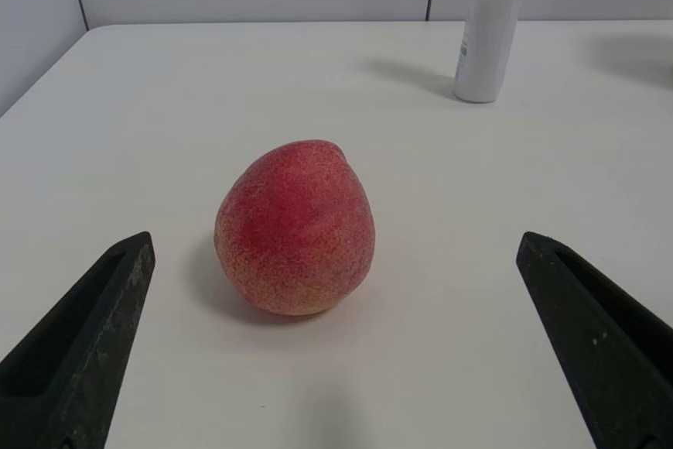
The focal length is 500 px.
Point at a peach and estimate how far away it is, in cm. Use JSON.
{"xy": [295, 228], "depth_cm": 19.7}
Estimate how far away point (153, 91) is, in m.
0.442
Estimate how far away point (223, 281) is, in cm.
25.8
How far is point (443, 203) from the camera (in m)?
0.306
